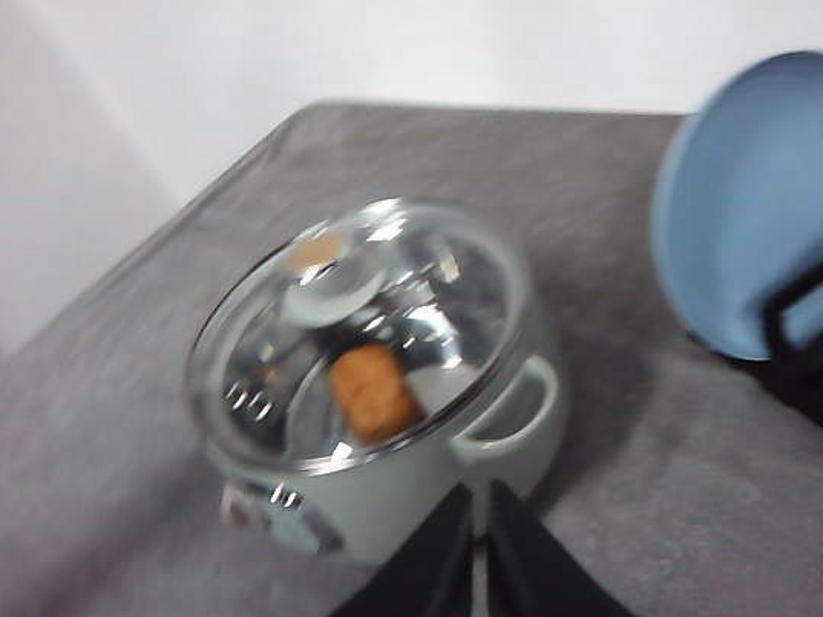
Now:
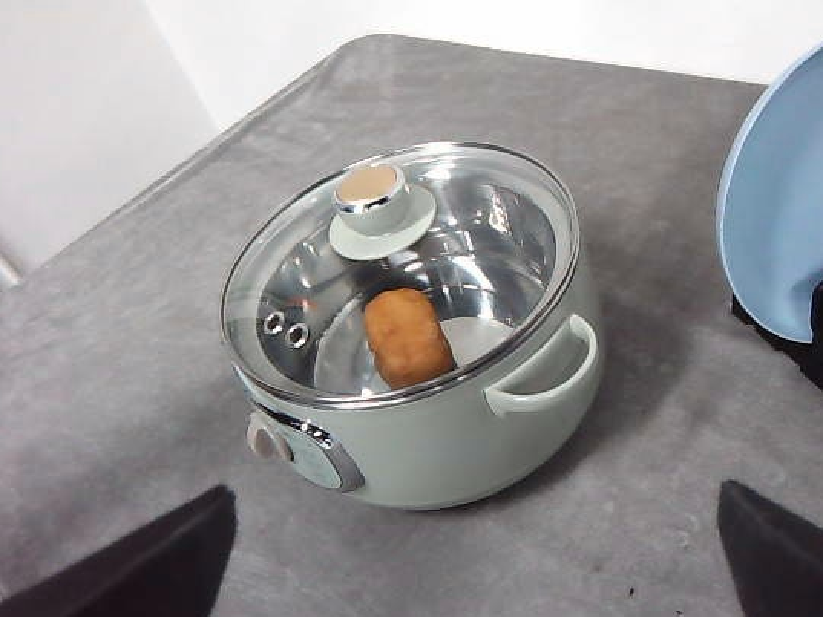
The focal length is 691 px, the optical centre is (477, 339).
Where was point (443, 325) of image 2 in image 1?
[408, 378]
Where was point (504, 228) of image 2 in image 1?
[458, 277]
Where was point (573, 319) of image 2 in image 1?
[533, 360]
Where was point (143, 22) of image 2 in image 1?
[97, 106]
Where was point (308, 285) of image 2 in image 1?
[270, 355]
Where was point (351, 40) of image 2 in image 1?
[298, 110]
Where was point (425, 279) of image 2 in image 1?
[387, 334]
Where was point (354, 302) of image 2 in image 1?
[321, 363]
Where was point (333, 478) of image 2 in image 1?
[310, 543]
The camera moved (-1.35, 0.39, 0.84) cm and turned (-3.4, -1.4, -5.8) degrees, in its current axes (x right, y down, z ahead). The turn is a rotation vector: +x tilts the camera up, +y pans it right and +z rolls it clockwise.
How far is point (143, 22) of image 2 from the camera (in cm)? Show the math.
Match in image 1: (97, 106)
Lens distortion: small
Corrected for the turn = (97, 106) rotated by (3.4, 1.4, 5.8) degrees = (138, 26)
Shift in x = 138 - 143 = -5 px, too small to triangulate
Depth by eye ≈ 141.0 cm
